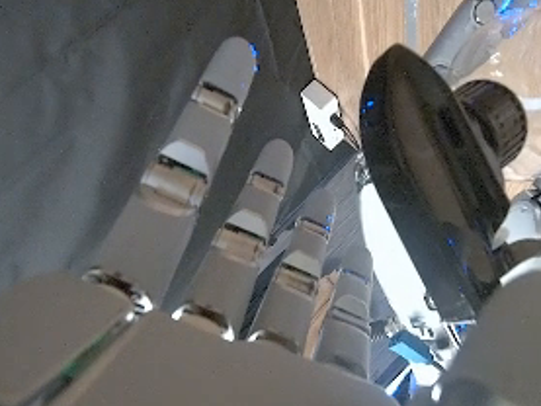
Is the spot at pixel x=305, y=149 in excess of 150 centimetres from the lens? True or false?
False

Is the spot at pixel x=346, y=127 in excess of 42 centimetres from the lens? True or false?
True

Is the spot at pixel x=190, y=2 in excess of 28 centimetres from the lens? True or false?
True

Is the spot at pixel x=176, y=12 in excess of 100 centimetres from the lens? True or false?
False

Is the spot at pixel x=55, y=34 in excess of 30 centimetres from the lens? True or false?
True

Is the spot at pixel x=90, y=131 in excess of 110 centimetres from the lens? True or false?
False

